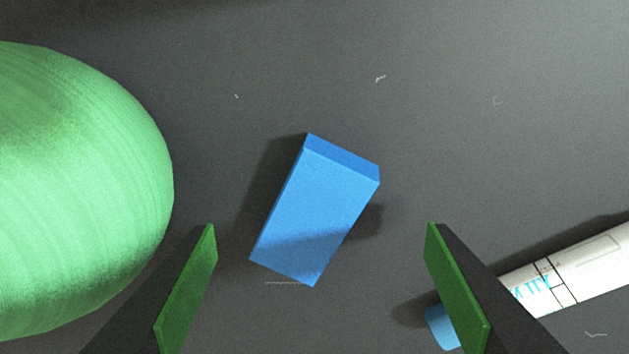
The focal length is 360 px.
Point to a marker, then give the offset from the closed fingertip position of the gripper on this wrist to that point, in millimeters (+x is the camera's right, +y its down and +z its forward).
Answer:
(555, 280), offset (69, 13, 5)

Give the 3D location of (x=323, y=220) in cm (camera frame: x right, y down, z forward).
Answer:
(0.3, 1.3, 10.5)

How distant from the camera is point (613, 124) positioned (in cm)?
9.4

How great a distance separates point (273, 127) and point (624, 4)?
0.296ft

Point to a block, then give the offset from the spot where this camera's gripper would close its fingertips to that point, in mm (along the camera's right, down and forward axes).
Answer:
(314, 209), offset (-1, -8, 3)

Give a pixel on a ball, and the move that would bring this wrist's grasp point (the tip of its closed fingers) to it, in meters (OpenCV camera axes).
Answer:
[73,189], offset (-0.045, -0.016, -0.036)

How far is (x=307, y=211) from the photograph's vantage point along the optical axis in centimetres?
10.4

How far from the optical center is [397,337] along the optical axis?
0.141m

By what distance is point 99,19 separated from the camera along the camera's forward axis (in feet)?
0.320

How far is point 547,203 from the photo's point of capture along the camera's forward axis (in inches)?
4.21

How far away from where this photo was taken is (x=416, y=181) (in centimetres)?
10.9

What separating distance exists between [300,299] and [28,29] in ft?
0.402

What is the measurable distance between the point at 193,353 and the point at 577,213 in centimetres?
16.0

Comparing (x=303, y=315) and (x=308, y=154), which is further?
(x=303, y=315)

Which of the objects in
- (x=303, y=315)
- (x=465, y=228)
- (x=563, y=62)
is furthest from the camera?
(x=303, y=315)

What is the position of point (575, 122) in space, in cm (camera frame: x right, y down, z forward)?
(7.0, -1.5, 9.5)

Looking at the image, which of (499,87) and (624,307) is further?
(624,307)

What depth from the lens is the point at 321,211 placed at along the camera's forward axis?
0.340 ft

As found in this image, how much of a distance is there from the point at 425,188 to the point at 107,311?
0.467ft

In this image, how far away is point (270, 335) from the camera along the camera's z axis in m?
0.149
